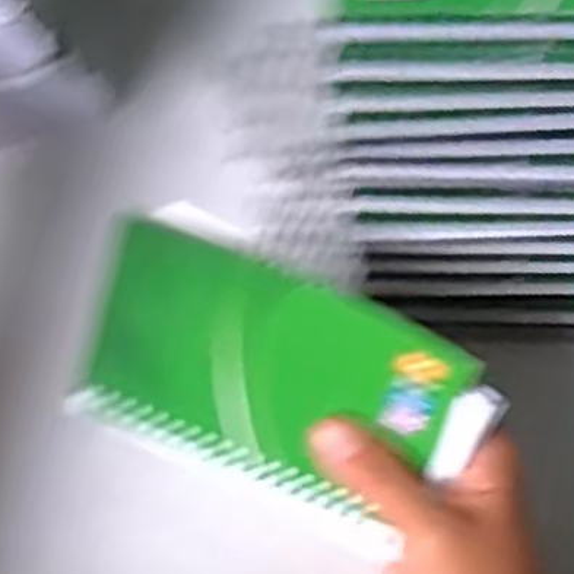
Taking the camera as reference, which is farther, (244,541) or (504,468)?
(244,541)

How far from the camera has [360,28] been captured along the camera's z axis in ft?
1.083

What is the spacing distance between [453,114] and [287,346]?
0.097m

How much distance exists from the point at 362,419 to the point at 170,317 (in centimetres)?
7.5

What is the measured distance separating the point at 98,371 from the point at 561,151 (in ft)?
0.584

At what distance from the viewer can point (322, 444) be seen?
36.8cm

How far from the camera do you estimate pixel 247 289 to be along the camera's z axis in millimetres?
372

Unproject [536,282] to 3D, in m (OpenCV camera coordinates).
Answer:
(0.099, -0.002, 0.423)

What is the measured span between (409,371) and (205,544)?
0.391 ft

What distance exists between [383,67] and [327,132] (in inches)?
1.29

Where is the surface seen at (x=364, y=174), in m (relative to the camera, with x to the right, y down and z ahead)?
(0.027, -0.040, 0.382)

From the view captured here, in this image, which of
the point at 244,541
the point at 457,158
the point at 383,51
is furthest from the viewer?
the point at 244,541

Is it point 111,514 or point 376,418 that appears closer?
point 376,418

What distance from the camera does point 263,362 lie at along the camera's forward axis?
37.9cm

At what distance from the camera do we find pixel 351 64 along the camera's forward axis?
1.117 ft

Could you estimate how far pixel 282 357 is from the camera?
0.377 metres

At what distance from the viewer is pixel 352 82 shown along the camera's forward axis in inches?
13.59

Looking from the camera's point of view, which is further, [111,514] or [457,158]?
[111,514]

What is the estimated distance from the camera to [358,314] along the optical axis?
1.183ft

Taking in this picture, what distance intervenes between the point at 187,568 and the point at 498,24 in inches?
9.07

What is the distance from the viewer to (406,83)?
1.132ft

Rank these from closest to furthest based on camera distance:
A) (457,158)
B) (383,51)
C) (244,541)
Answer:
(383,51) → (457,158) → (244,541)

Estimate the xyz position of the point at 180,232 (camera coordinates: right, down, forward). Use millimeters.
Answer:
(-35, -18, 369)
